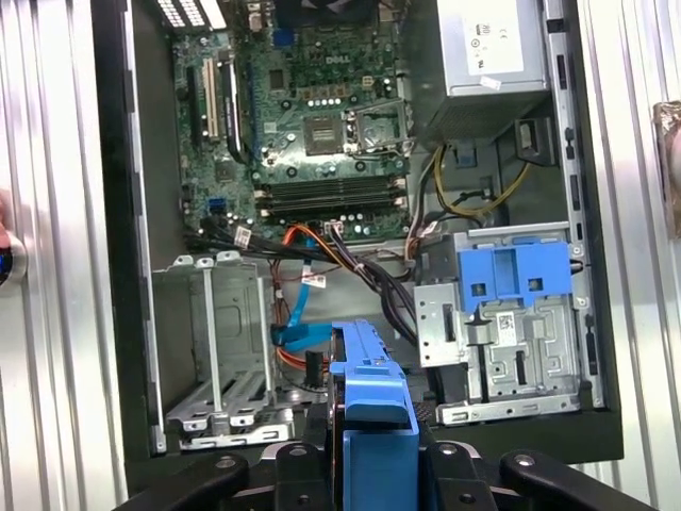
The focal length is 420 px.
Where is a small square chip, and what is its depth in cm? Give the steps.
Location: (322, 128)
Endpoints: (322, 116), (324, 153)
Span in the image = √((324 - 322)² + (153 - 116)²) = 37 px
Real span ≈ 4.1 cm
Depth = focal length × real span / span in the image = 420 × 4.1 / 37 = 46.5 cm
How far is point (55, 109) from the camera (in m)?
0.47
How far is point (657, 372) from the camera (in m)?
0.48
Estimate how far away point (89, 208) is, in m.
0.47
